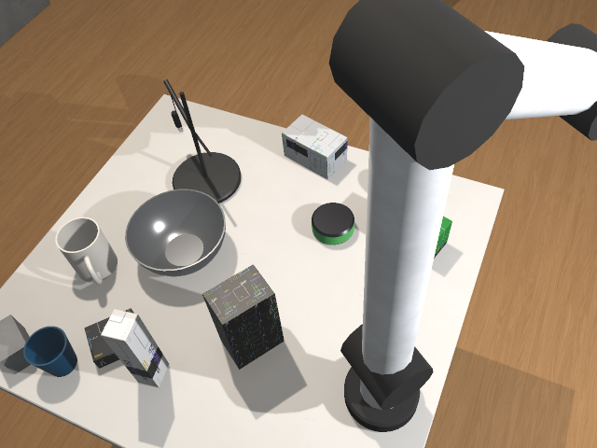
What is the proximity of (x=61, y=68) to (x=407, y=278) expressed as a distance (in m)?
2.526

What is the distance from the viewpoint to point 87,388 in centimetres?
98.6

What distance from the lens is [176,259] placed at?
112.7 cm

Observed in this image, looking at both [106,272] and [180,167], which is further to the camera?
[180,167]

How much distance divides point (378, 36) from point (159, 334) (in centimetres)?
79.6

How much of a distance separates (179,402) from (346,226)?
441mm

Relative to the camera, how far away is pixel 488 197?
117.2 cm

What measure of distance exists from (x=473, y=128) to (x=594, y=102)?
29.2cm

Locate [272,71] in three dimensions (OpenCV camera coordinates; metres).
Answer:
(-0.114, -0.679, 2.547)

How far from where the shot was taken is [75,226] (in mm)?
1084

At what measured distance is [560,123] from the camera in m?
2.252

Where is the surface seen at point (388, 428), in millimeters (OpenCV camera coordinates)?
(141, 321, 894)

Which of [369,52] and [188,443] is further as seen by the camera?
[188,443]

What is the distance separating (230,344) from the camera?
0.907 meters

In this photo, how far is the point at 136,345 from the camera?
86.5 centimetres

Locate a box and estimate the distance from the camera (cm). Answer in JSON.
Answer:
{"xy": [135, 347], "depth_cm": 86.3}

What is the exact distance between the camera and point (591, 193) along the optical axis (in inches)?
80.32

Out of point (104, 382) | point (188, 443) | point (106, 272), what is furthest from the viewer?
point (106, 272)

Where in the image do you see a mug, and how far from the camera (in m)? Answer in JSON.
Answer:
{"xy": [90, 257], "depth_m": 1.052}

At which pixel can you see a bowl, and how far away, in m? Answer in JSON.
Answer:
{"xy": [176, 232], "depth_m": 1.162}
